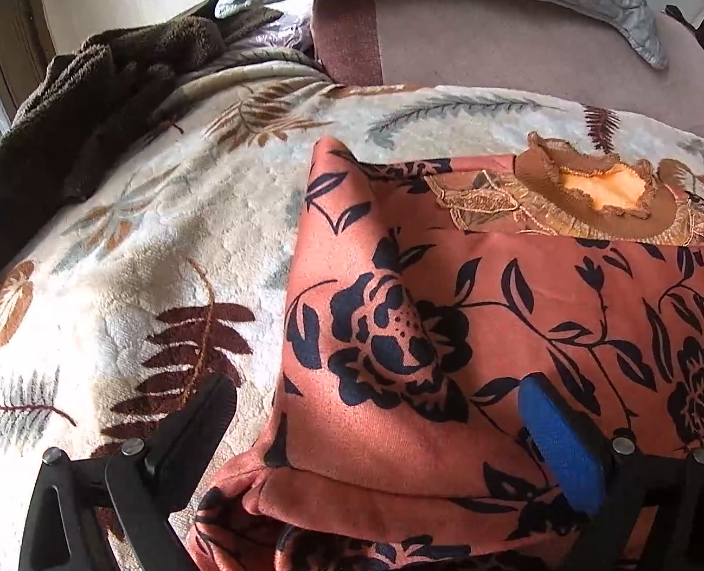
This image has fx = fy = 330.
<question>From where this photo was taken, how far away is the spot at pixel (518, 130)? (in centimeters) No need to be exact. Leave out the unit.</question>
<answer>27</answer>
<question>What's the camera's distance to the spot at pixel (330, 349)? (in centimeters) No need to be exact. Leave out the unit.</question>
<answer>11</answer>
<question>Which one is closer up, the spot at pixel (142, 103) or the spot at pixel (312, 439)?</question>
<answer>spot at pixel (312, 439)</answer>
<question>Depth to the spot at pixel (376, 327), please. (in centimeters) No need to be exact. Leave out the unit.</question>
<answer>12</answer>
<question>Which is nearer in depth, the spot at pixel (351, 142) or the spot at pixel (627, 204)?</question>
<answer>spot at pixel (627, 204)</answer>
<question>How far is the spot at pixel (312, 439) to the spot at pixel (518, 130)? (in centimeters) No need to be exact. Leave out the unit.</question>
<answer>31</answer>
